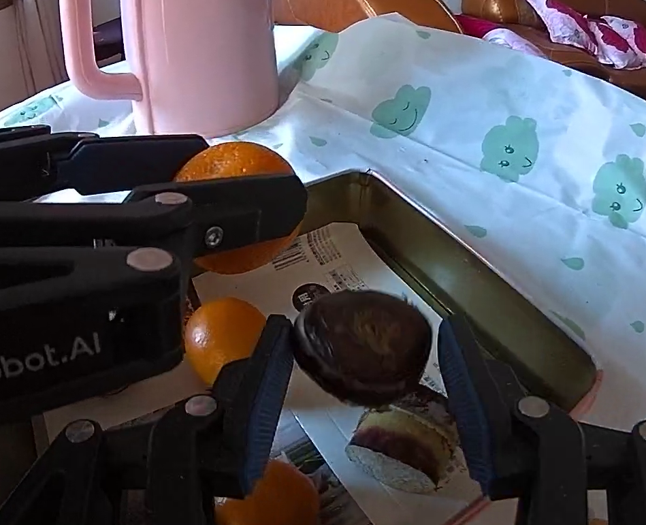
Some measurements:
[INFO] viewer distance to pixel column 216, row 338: 0.152 metres
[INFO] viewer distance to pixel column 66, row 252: 0.053 metres
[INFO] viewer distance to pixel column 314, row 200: 0.201 metres
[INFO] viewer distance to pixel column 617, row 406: 0.147 metres
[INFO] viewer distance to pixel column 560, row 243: 0.226 metres
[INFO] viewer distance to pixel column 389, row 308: 0.115 metres
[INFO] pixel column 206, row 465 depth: 0.067 metres
